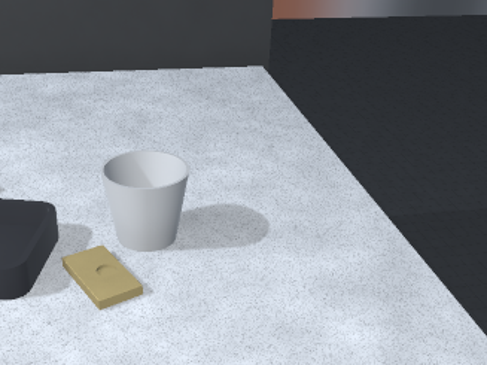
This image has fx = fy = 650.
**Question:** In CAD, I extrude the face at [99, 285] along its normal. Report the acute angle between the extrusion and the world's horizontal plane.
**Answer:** 89°.

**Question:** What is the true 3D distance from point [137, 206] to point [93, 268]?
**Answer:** 7.1 cm.

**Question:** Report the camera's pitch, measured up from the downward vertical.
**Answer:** 63°.

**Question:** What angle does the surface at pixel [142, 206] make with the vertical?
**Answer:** 10°.

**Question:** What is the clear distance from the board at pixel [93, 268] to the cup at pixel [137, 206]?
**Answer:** 2.1 cm.

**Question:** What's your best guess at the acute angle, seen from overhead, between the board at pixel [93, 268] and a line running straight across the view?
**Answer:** 53°.

